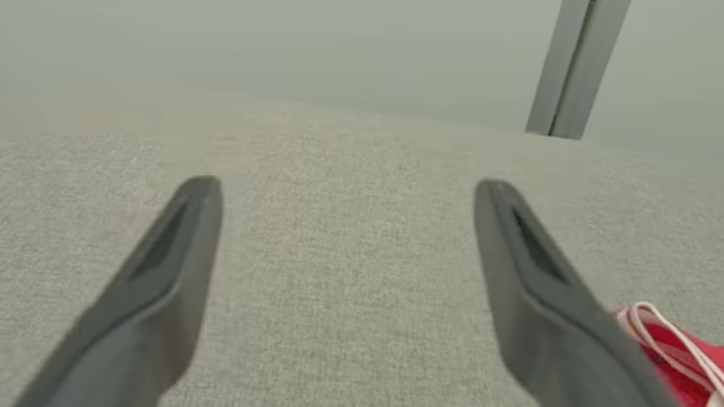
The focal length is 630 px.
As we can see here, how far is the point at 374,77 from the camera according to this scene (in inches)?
31.81

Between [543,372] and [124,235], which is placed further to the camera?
[124,235]

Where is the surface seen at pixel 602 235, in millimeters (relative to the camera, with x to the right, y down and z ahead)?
(142, 18, 381)

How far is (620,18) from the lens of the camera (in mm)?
764

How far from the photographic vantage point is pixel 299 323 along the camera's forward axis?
0.28m

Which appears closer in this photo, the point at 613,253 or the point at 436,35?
the point at 613,253

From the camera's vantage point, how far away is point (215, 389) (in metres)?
0.25

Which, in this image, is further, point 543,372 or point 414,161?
point 414,161

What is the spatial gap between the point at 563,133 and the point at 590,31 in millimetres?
138

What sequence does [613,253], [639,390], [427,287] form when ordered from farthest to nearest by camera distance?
1. [613,253]
2. [427,287]
3. [639,390]

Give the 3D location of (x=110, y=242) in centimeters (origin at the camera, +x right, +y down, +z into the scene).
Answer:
(-12.9, 2.0, 31.6)

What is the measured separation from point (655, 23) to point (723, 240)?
0.46 meters

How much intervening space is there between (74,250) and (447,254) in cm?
19.3

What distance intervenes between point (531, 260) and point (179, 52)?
78.2cm

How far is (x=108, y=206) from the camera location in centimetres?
34.1

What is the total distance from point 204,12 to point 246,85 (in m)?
0.11

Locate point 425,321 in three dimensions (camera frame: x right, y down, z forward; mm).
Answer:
(29, 54, 297)

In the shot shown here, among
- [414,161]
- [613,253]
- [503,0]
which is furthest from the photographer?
[503,0]

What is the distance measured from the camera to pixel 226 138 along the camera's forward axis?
42.6 cm

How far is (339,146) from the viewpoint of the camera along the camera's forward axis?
1.430ft

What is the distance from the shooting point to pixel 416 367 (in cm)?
27.5

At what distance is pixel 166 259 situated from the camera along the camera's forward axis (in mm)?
86

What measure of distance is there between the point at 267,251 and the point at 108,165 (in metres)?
0.13
